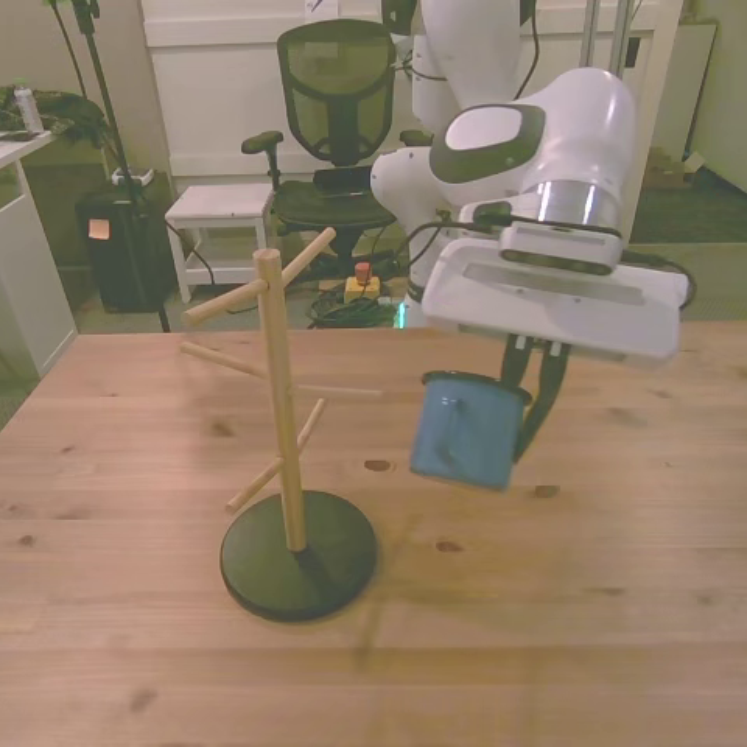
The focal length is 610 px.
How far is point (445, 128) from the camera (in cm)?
56.6
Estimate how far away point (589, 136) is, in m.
0.501
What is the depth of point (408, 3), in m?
0.780
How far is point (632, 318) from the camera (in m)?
0.471
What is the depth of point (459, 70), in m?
0.683
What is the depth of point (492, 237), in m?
0.511
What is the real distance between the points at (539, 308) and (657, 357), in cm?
9.4
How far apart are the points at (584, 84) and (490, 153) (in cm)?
9.7
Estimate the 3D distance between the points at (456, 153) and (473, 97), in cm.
19.8
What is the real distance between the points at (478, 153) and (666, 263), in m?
0.180
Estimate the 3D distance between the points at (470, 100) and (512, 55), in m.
0.062
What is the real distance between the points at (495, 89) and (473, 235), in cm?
26.8
